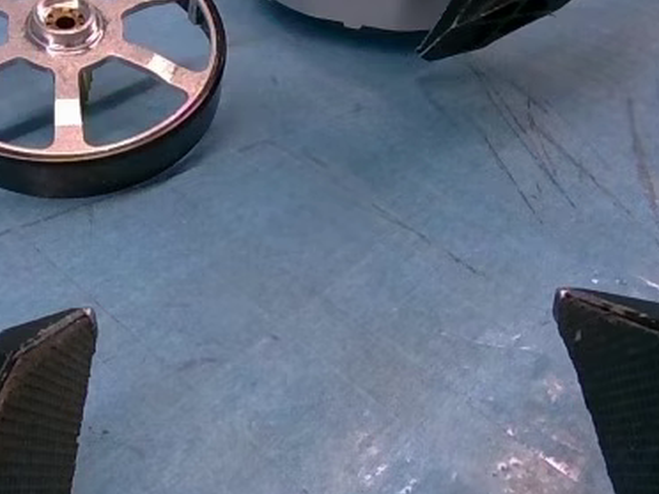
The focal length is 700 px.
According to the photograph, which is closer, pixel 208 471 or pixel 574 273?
pixel 208 471

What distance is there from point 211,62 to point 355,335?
82 mm

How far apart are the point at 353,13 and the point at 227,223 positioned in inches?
3.96

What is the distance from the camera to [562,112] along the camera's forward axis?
22.1 cm

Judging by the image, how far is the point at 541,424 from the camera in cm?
13.8

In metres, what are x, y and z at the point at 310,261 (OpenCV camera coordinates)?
(-0.004, 0.003, 0.160)

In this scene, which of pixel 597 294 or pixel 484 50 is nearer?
pixel 597 294

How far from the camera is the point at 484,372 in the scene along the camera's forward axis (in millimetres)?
145

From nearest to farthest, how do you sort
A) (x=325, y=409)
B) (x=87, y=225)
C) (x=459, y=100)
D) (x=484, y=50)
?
(x=325, y=409) < (x=87, y=225) < (x=459, y=100) < (x=484, y=50)

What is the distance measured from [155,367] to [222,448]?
0.071ft

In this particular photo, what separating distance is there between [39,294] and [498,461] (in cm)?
9.6

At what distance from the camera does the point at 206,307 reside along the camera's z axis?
0.15 meters

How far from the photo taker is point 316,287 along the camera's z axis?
15.5 centimetres

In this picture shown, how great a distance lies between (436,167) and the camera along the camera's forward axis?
193 millimetres

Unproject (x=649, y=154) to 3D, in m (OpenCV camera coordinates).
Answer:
(0.091, -0.027, 0.209)

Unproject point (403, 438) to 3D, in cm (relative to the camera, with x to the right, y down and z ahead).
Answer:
(1.3, 3.5, 13.1)

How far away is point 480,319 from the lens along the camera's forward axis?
0.15m

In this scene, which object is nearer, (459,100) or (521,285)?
(521,285)

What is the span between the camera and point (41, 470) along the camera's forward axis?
82mm

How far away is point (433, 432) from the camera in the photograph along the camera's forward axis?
133 mm

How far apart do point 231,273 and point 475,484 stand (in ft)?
0.21

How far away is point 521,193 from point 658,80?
3.61 inches

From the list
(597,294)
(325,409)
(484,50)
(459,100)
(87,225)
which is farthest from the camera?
(484,50)
